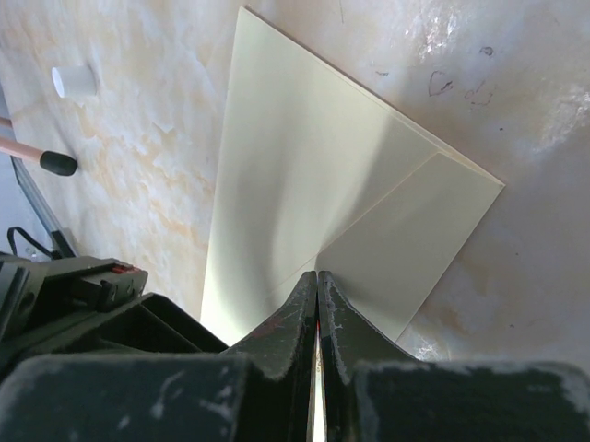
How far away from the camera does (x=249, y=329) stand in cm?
21.9

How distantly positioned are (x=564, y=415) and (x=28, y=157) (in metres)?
0.452

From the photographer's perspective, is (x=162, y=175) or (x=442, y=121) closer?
(x=442, y=121)

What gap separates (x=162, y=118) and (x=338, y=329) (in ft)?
0.569

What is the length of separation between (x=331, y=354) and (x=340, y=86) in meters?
0.080

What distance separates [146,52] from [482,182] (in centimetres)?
18.8

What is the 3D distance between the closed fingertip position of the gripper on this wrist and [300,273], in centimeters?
1.9

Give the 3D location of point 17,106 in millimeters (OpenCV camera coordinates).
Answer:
(-347, -144, 532)

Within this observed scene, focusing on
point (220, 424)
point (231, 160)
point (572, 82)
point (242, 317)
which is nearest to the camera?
point (220, 424)

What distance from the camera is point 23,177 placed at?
2.234ft

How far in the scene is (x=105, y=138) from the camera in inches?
12.13

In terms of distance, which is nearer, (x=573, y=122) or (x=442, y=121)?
(x=573, y=122)

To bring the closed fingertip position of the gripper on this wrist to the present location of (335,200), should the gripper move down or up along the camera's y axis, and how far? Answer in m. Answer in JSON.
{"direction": "up", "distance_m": 0.029}

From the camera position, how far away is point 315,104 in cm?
13.0

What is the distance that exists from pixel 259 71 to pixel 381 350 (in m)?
0.110

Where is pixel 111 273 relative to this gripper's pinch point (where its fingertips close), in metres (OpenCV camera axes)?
(-0.084, 0.000, 0.021)

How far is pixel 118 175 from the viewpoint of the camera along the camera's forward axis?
0.310 metres

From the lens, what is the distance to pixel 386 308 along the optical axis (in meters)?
0.133

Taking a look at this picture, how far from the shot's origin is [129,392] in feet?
0.108

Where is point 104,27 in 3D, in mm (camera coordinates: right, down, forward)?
(-112, -115, 245)

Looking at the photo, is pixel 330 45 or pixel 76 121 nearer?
pixel 330 45

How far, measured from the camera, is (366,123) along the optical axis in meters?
0.117

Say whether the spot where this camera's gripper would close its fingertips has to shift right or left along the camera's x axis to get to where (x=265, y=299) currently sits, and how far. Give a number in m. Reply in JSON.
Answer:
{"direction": "left", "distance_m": 0.024}

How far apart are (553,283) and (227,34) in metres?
0.140

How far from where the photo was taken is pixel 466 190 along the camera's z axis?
0.321 ft

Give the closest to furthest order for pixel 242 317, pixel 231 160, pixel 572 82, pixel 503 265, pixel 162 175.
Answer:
pixel 572 82, pixel 503 265, pixel 231 160, pixel 242 317, pixel 162 175

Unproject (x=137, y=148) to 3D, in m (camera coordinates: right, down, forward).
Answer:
(-0.099, -0.046, 0.263)
